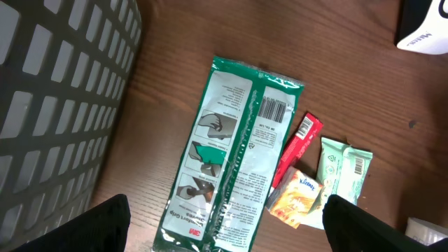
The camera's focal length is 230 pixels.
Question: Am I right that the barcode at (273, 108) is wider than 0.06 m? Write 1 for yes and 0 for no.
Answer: 0

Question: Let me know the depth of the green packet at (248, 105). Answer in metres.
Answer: 0.326

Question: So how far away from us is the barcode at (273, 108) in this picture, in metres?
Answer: 0.328

